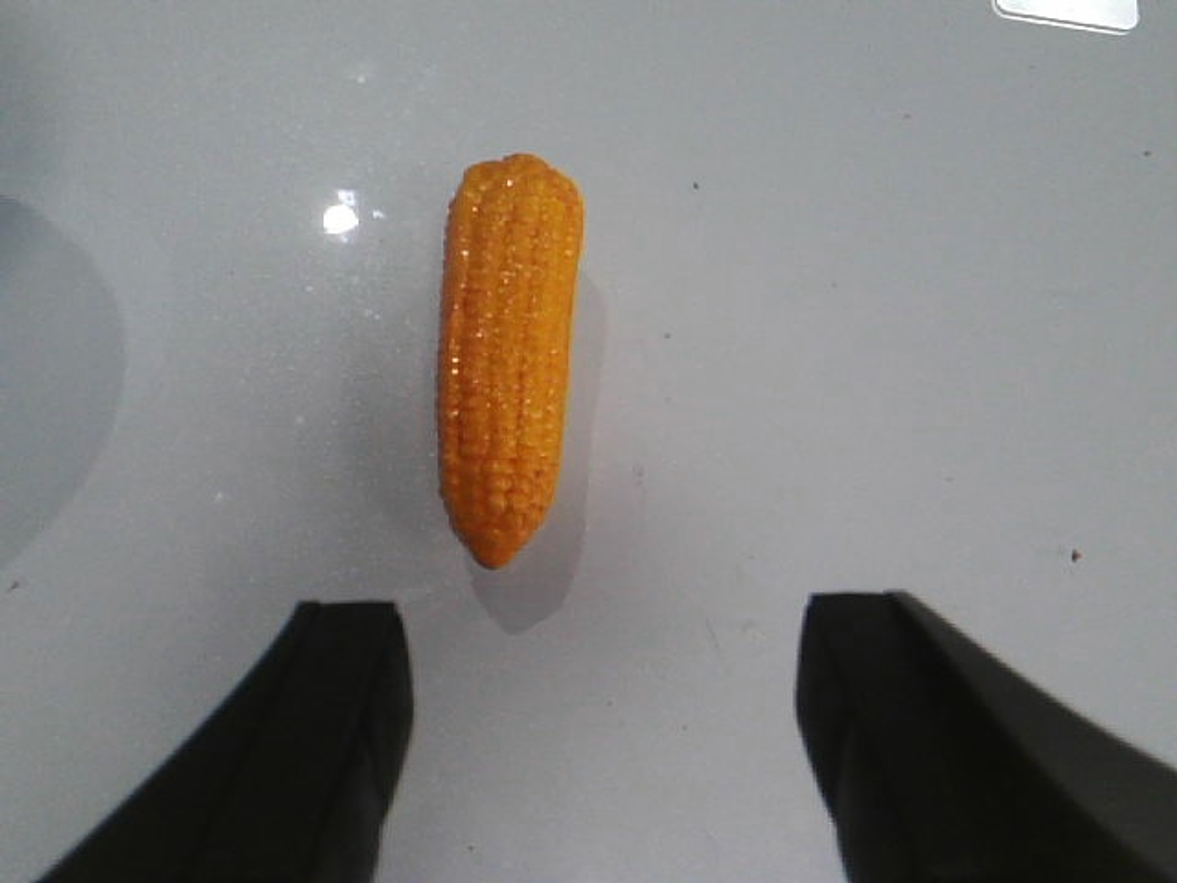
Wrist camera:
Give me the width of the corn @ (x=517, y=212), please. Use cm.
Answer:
4.0 centimeters
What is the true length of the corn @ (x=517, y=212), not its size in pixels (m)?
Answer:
0.135 meters
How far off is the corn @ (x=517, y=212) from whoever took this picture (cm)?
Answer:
29.2 centimeters
